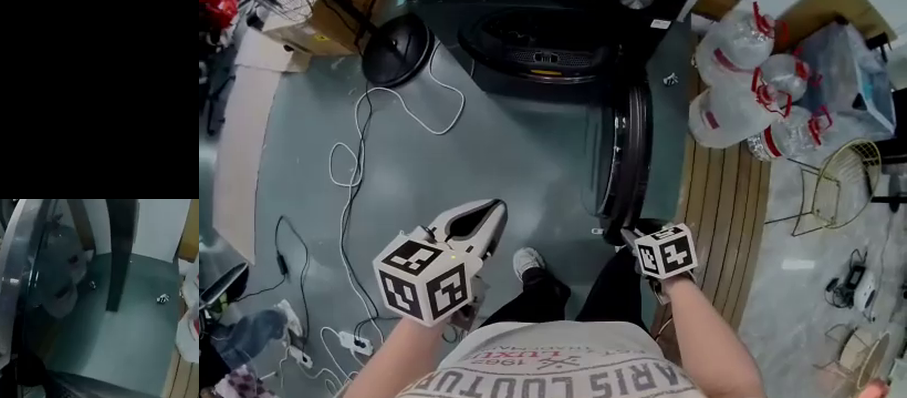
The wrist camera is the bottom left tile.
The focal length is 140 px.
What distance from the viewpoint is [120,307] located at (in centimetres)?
81.3

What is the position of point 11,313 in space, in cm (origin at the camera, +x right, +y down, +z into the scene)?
(-5.1, 0.9, 7.2)

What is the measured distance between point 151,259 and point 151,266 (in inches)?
2.51

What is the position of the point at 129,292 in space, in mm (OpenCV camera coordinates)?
(173, -34, 872)

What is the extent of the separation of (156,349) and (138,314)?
0.631 feet

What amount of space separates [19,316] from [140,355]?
70.7cm

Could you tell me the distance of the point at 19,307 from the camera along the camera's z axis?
0.240 feet

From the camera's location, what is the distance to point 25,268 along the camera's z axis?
0.240 feet

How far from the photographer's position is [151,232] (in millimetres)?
918

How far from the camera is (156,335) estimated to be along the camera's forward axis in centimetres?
74.4

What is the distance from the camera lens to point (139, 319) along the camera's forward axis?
78.2 cm

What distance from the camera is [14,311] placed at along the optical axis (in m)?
0.072

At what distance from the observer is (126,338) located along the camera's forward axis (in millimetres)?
721

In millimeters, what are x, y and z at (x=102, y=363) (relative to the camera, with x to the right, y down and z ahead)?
(30, 293, 651)

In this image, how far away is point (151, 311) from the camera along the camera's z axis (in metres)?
0.813
